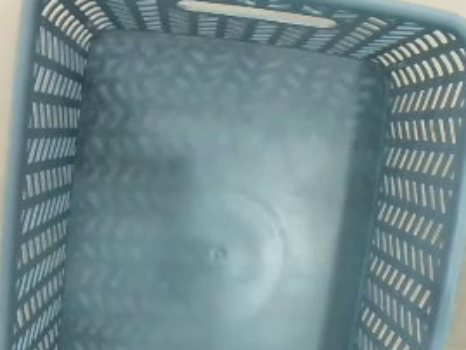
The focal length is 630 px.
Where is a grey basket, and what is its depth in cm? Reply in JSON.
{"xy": [245, 153], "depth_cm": 40.1}
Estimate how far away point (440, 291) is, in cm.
29.1
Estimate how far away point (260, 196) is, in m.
0.405
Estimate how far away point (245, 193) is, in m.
0.405
